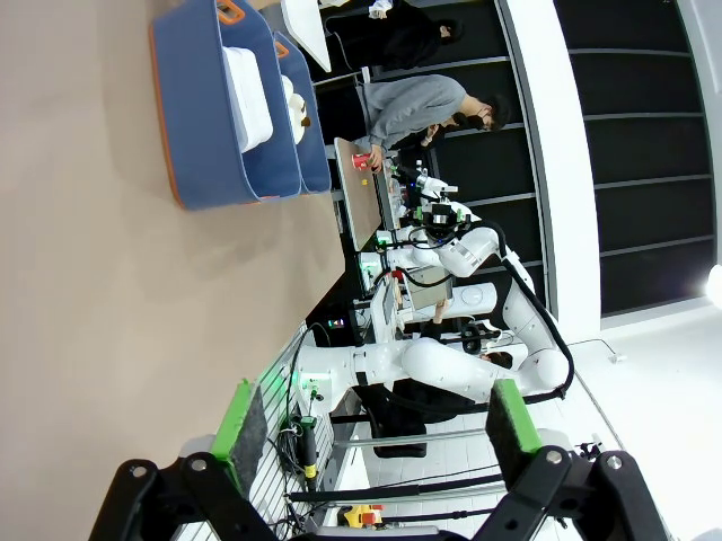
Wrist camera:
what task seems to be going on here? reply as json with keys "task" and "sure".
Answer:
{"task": "possibly moving items into or out of the blue bins with the gripper", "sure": false}
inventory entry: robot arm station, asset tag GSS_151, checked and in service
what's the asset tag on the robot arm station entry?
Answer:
GSS_151
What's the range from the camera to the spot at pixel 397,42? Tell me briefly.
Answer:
Close to 2.55 meters.
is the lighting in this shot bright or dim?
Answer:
it's bright, with the white wall on the right looking washed out.
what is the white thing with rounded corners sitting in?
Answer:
it's sitting inside one of the blue bins.
